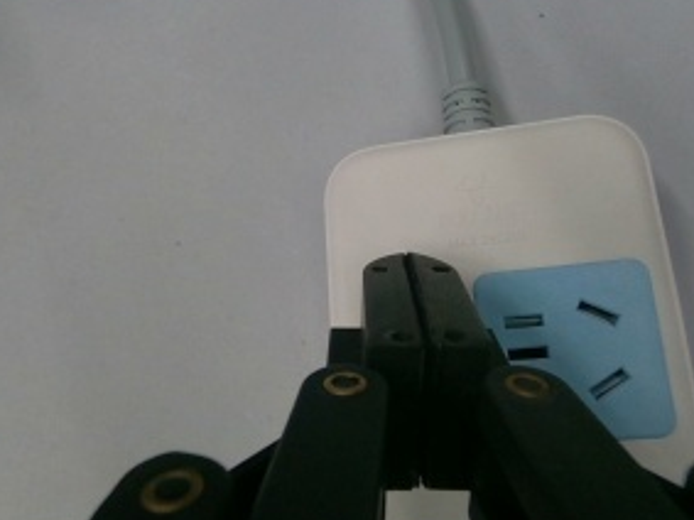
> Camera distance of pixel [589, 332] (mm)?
Close to 101 mm.
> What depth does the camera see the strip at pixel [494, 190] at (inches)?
Estimated at 4.4 in.
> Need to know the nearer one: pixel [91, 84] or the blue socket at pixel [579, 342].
The blue socket at pixel [579, 342].
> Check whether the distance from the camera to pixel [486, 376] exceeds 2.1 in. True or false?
true
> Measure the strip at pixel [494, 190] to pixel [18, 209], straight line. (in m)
My estimate is 0.157 m.
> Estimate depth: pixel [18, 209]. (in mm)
About 178 mm.
